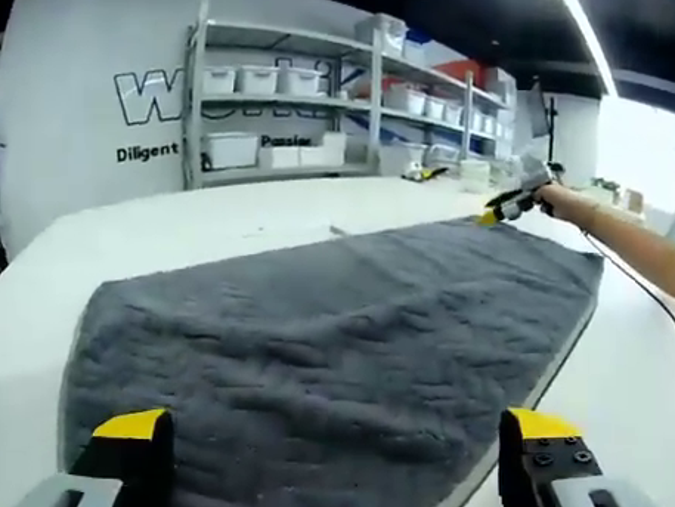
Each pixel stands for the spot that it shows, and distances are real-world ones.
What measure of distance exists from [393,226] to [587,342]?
0.370 meters

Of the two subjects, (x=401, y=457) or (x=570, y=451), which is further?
(x=401, y=457)

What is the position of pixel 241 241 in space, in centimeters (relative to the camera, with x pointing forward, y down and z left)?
(43.2, -1.8, 13.6)

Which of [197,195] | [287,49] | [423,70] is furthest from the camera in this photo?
[423,70]

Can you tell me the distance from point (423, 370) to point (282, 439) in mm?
102

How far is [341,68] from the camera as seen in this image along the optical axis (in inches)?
115.07

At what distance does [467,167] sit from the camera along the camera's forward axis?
1151 mm

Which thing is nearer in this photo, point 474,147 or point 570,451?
point 570,451

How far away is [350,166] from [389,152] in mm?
359

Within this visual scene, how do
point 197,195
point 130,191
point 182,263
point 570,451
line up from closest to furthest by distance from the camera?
point 570,451 < point 182,263 < point 197,195 < point 130,191

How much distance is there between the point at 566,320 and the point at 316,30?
11.115 ft

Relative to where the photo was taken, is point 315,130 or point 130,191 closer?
point 130,191

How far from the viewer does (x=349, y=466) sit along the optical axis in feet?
0.400

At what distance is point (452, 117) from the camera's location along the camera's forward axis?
3.351 m

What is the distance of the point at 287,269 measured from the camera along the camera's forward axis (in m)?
0.334

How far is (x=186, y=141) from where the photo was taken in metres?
2.253

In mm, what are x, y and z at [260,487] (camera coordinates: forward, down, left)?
(107, 102, 34)

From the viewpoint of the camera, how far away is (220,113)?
240.6 centimetres

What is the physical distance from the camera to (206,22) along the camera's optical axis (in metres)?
1.542

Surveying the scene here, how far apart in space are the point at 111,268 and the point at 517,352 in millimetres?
456

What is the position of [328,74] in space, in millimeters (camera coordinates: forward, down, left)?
(2906, -1878, 87)

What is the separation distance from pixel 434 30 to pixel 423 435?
4.719 metres

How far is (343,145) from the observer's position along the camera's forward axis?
2.781 m
